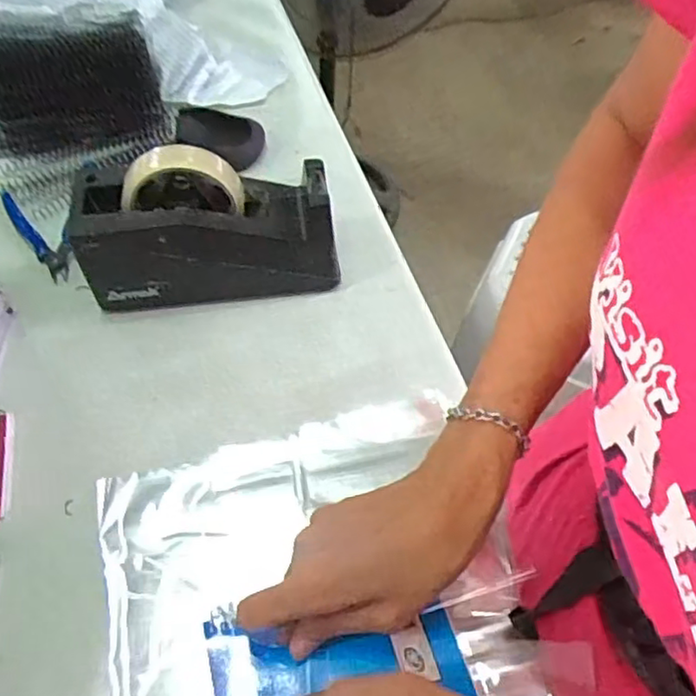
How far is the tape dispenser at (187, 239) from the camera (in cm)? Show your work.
Opposite edges: (69, 244), (332, 217)
Physical size ≈ 21.4 cm
Apparent size = √((332 − 69)² + (244 − 217)²) = 264 px
Focal length ≈ 640 px
Distance = focal length × physical size ÷ apparent size = 640 × 21.4 ÷ 264 = 51.9 cm
